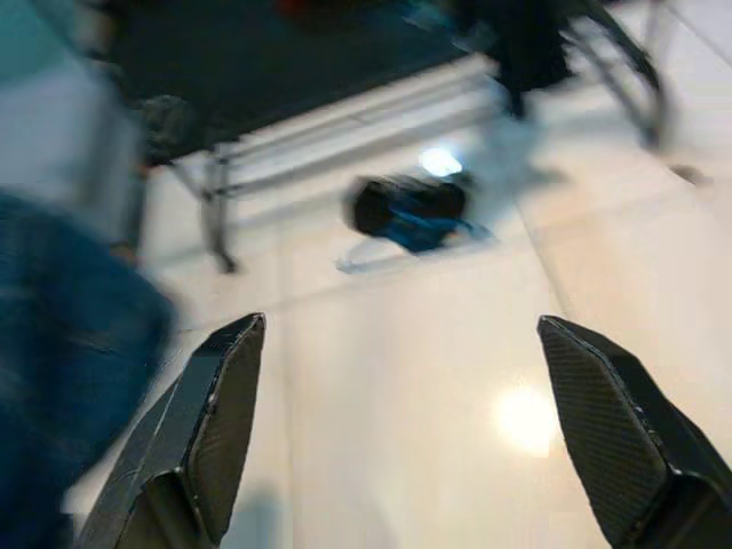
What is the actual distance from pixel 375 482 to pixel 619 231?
655mm

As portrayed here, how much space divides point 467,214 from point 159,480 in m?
1.011

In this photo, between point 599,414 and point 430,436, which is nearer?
point 599,414

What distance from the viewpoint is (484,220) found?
1012 mm

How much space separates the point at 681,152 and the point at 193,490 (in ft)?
3.739

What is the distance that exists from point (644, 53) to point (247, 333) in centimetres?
105.5

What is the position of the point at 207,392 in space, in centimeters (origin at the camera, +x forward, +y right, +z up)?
(7.8, -2.6, -2.1)

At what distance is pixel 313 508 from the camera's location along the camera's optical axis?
0.817m

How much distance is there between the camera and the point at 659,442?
6.9cm

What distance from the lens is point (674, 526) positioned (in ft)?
0.237

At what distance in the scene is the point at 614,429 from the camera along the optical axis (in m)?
0.080

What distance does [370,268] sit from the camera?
1.031 m

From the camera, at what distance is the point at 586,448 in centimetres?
9.1

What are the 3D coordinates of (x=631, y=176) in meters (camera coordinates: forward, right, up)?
(0.950, 0.548, 0.189)

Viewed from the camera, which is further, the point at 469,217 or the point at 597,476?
the point at 469,217

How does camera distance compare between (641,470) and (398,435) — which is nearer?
(641,470)

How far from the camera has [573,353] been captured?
0.317ft

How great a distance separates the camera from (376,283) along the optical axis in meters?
1.003

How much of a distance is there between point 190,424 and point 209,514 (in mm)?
15

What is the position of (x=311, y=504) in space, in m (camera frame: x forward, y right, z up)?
(0.820, -0.094, -0.418)

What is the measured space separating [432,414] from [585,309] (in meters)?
0.335
